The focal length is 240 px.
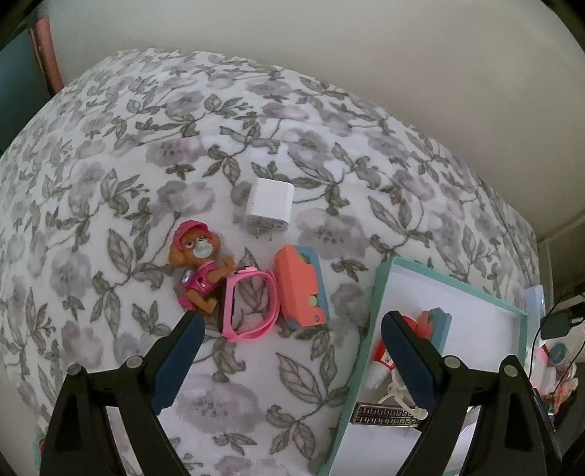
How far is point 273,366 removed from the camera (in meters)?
0.178

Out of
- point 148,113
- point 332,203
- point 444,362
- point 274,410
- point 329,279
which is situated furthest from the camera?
point 148,113

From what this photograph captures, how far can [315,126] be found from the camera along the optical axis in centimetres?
30.4

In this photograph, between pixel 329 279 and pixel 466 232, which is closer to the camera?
pixel 329 279

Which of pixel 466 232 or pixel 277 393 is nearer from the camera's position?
pixel 277 393

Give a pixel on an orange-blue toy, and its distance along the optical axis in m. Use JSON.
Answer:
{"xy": [302, 288], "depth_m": 0.188}

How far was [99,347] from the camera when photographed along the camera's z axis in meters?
0.149

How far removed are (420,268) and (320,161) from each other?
0.546 feet

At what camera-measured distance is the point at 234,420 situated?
15.2 cm

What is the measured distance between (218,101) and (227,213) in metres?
0.201

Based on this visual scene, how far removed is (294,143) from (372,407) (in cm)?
30.0

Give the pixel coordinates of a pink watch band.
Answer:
(250, 304)

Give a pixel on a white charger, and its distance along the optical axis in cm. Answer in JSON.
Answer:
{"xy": [269, 207], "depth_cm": 21.0}

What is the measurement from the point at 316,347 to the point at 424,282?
0.448ft

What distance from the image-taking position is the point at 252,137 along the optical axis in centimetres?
26.3

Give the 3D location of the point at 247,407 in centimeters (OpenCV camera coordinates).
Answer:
(-3.8, 14.1, 15.9)

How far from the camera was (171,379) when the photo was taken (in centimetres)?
6.7

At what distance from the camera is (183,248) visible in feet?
0.583

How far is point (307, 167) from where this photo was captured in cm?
26.7

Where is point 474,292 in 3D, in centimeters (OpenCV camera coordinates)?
(21.6, 6.2, 21.3)
